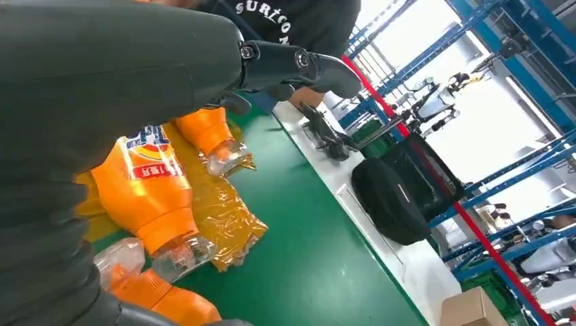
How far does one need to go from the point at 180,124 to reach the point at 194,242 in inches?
7.73

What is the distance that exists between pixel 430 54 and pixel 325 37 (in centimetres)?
161.4

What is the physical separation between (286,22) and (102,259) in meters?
0.810

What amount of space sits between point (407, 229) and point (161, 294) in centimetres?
71.5

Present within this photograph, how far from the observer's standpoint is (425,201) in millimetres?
1500

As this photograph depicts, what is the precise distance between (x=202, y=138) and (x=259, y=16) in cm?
60.6

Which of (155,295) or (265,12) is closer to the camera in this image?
(155,295)

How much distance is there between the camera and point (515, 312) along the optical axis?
6.743 feet

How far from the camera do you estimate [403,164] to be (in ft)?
5.054

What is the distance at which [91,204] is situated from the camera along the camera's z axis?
0.272 m

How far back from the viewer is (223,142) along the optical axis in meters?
0.398

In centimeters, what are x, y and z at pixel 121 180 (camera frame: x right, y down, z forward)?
(-14.9, 1.4, 25.0)

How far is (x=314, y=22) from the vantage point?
32.69 inches

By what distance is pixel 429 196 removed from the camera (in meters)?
1.496

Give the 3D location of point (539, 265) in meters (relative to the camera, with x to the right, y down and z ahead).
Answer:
(2.002, 0.825, 2.330)

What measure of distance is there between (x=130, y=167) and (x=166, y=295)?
112 millimetres

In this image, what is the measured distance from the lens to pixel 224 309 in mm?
312

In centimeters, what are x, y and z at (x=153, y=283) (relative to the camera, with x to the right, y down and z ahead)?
(-11.0, 9.4, 22.6)

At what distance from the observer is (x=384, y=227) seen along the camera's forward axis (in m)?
0.804
